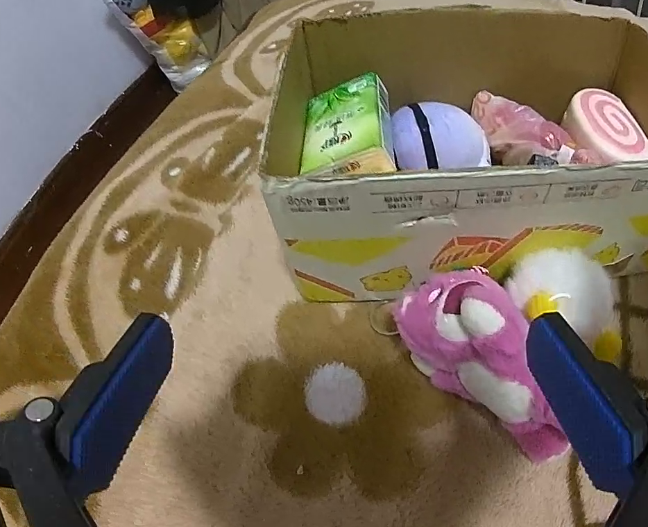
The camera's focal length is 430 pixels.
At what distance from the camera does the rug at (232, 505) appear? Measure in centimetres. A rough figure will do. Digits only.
19
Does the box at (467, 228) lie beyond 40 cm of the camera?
No
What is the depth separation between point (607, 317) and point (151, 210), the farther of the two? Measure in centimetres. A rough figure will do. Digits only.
15
